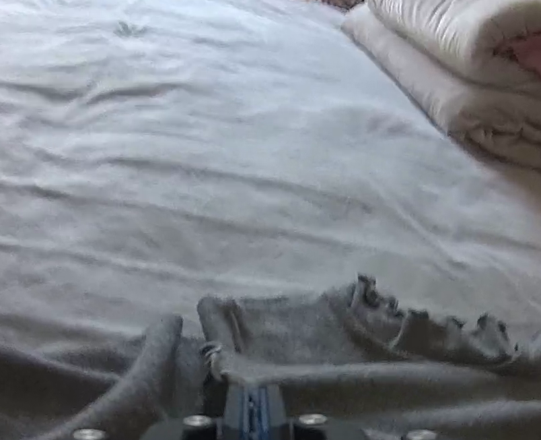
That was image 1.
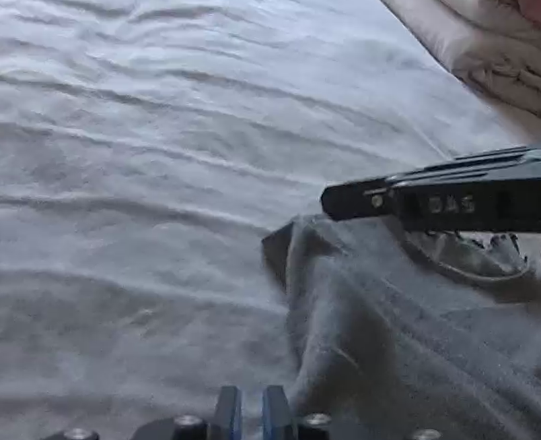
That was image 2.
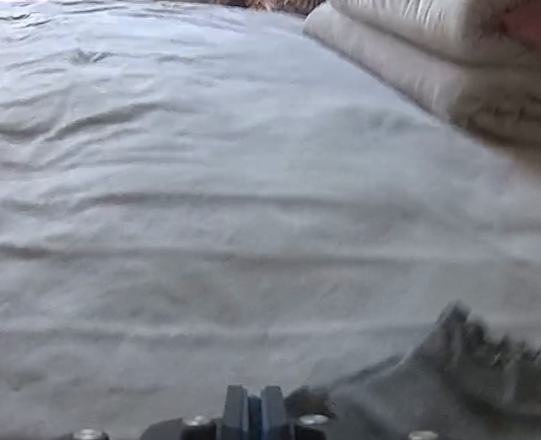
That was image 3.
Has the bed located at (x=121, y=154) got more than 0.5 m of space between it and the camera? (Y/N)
N.
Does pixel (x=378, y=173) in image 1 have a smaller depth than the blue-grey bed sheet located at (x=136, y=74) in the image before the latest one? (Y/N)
N.
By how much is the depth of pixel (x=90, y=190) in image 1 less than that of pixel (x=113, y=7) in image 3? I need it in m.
0.670
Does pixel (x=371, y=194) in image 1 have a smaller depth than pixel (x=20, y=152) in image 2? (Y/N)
N.
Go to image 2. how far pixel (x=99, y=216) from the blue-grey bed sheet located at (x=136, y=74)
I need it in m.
0.163
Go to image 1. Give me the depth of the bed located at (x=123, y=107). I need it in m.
0.434
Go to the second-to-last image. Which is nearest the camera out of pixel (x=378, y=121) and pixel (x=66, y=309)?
pixel (x=66, y=309)
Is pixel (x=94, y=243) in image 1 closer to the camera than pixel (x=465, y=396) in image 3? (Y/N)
N.
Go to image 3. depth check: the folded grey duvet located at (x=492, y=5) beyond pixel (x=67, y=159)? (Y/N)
Y.
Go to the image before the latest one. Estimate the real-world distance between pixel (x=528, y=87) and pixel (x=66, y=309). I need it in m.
0.737
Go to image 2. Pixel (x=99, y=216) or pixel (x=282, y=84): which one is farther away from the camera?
pixel (x=282, y=84)
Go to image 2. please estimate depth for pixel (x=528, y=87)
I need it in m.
0.691
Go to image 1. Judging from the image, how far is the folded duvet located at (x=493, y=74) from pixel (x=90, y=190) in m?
0.531
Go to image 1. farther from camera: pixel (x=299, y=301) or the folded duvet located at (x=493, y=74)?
folded duvet located at (x=493, y=74)
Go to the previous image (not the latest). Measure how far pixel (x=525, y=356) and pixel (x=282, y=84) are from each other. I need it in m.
0.293
